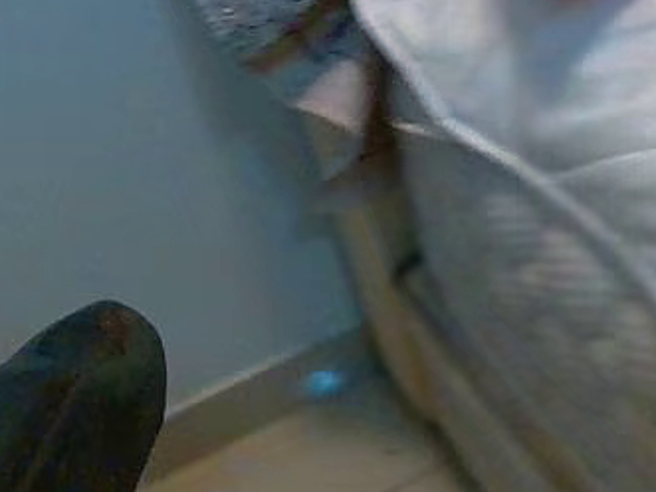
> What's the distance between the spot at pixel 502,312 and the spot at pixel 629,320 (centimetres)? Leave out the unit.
14.5
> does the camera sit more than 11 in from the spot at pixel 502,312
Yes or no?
Yes.
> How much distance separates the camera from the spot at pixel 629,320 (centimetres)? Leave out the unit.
33.3
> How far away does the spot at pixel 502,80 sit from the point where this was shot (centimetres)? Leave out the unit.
42.5
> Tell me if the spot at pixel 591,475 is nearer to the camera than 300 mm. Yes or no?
No.
